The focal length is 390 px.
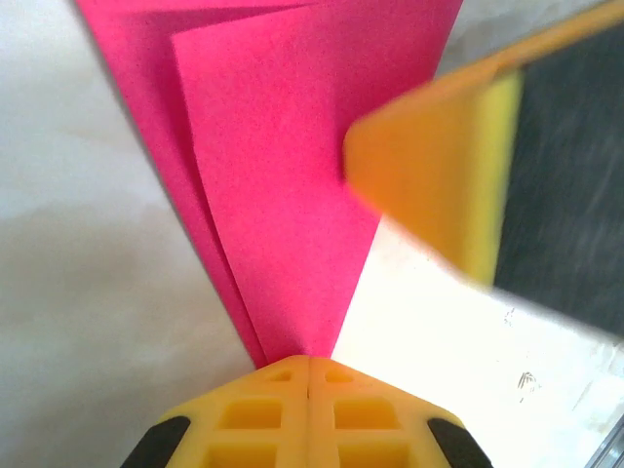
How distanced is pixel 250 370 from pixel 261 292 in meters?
0.019

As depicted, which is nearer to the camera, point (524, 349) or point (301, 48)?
point (301, 48)

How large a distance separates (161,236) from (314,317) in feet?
0.136

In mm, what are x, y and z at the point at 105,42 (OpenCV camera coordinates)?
(-32, -31, 60)

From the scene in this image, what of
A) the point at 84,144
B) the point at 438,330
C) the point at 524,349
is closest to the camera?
the point at 84,144

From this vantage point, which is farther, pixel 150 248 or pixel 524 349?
pixel 524 349

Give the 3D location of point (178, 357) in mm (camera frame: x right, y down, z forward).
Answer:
(-26, 25, 78)

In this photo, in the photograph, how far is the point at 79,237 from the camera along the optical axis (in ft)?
0.211

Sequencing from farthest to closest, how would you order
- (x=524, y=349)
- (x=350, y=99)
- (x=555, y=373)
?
(x=555, y=373) → (x=524, y=349) → (x=350, y=99)

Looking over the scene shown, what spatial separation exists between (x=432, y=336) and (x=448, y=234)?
6.8 cm

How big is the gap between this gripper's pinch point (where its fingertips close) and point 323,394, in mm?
23

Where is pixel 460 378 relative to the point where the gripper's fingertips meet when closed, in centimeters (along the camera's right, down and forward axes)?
(5.4, 1.6, 4.1)

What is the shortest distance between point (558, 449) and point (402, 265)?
0.575ft

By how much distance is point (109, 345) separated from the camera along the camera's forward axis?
0.071 meters

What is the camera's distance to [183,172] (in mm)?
70

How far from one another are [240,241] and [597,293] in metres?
0.062

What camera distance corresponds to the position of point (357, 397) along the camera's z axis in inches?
2.80

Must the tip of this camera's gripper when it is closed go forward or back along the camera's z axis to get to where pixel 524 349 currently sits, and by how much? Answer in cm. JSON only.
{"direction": "forward", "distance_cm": 6.3}

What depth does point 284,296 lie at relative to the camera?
0.088 m

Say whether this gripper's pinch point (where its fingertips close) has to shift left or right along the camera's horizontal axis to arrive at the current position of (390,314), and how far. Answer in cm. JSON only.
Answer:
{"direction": "right", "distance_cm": 2.3}

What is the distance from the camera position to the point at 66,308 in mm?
66

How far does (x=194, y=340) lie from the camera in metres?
0.079

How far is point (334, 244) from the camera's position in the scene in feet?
0.305

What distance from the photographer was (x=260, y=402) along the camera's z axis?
0.233 ft

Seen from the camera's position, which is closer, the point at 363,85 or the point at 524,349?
the point at 363,85

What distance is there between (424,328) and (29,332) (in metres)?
0.100

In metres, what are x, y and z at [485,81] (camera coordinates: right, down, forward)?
(0.024, -0.021, 0.050)
